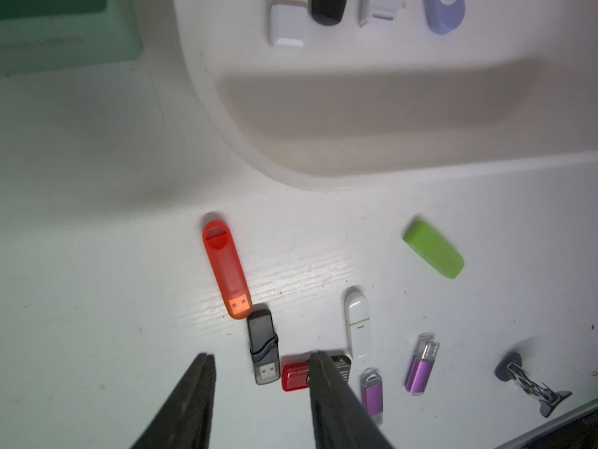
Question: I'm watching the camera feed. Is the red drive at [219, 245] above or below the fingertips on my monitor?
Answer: above

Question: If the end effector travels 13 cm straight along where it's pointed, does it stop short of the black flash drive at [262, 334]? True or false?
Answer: false

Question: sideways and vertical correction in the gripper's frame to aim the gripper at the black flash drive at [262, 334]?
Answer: left by 0.2 cm / down by 5.4 cm

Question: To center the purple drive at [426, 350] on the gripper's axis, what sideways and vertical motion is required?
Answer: right by 13.6 cm / down by 9.9 cm

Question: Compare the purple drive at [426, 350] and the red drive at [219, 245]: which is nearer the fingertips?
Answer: the red drive

